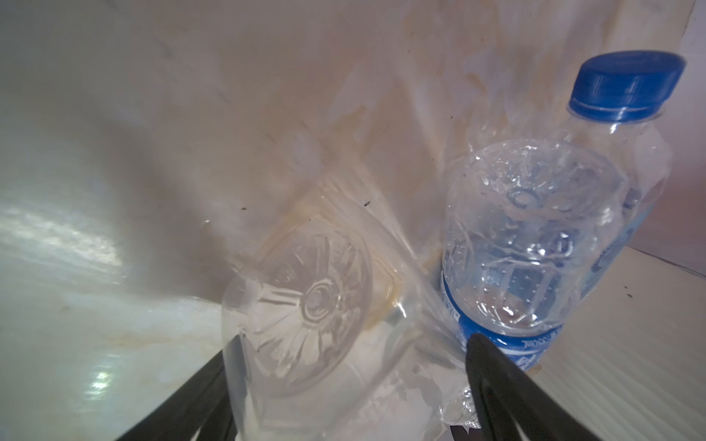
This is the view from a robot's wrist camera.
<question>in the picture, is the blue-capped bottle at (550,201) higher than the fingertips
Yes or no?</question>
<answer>Yes.</answer>
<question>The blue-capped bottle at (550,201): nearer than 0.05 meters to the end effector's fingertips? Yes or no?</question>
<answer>No</answer>
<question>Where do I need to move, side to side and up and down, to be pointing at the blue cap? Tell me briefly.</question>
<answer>0.113 meters to the right and 0.086 meters up should do it.</answer>
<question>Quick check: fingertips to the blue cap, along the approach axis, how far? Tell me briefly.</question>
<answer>That'd be 0.050 meters.</answer>
